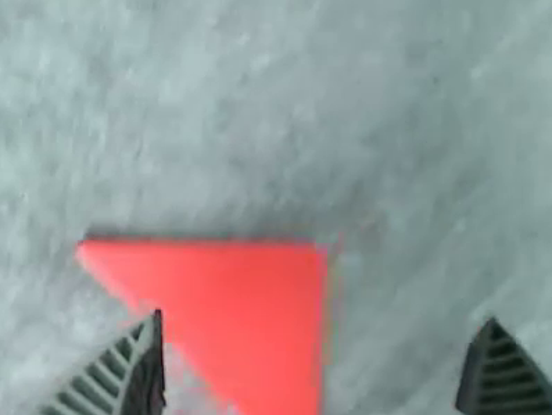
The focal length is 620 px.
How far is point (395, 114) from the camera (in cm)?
17.6
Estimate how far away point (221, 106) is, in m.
0.169
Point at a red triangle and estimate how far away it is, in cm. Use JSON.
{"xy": [242, 303], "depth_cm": 17.8}
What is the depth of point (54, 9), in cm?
15.9
